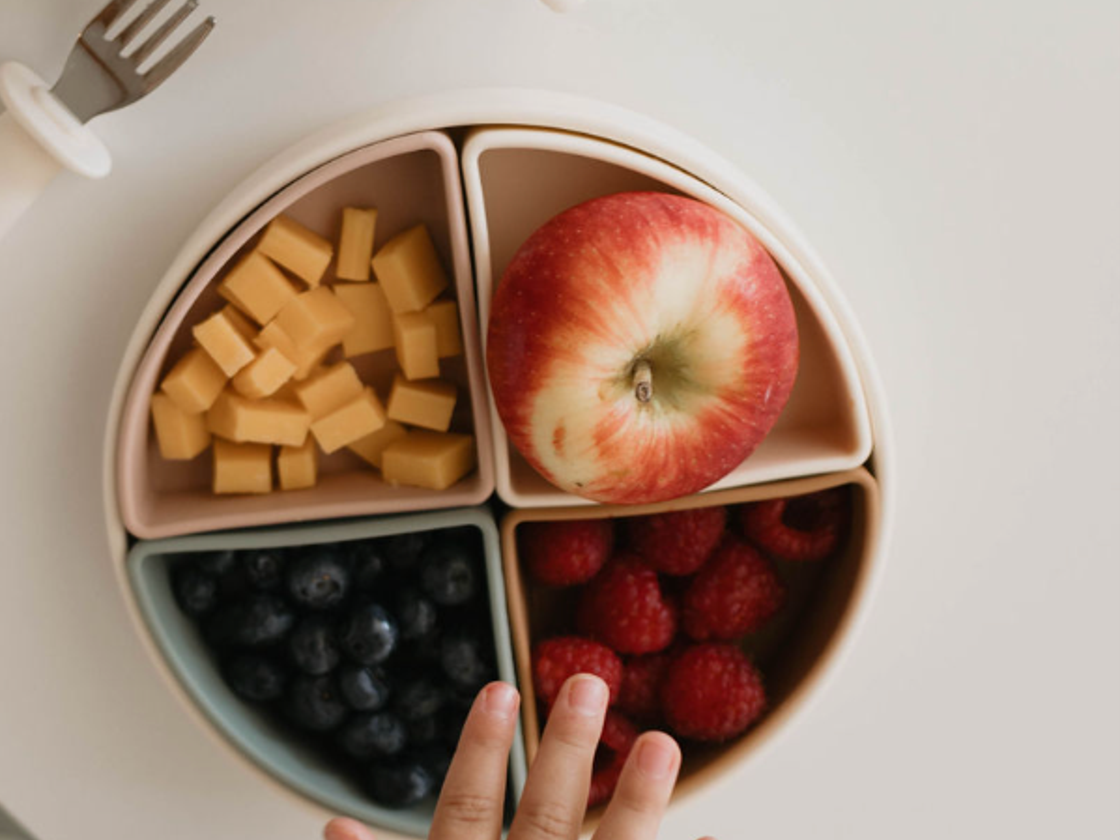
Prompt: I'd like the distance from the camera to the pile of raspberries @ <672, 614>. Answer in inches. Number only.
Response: 17.9

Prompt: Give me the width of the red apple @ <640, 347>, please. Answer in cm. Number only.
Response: 7.0

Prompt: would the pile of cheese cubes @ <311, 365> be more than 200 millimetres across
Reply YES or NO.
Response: NO

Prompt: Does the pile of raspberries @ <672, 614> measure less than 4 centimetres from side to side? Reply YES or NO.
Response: NO

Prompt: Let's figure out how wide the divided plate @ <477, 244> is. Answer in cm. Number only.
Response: 18.1

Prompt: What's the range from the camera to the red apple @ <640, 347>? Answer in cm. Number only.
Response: 40.6

